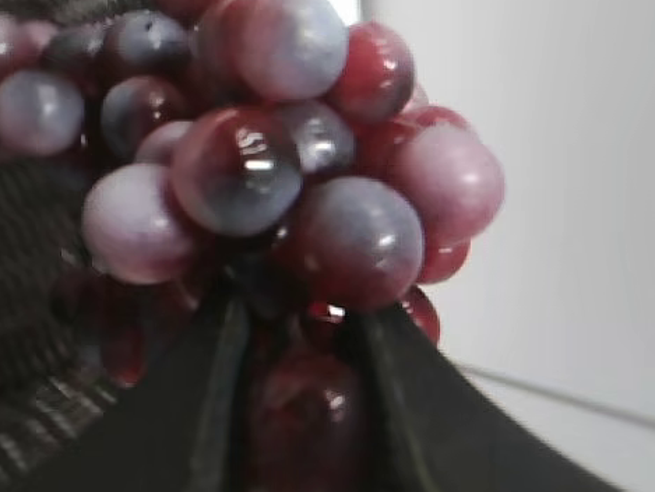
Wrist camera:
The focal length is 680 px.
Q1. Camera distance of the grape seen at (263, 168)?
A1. The camera is 9.5 centimetres from the grape seen at (263, 168).

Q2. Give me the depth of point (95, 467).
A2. It's roughly 6.8 centimetres from the lens.

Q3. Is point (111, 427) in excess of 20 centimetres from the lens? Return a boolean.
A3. false

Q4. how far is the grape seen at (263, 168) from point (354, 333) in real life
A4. It comes to 2.8 centimetres.

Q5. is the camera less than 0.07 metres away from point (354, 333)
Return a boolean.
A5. false

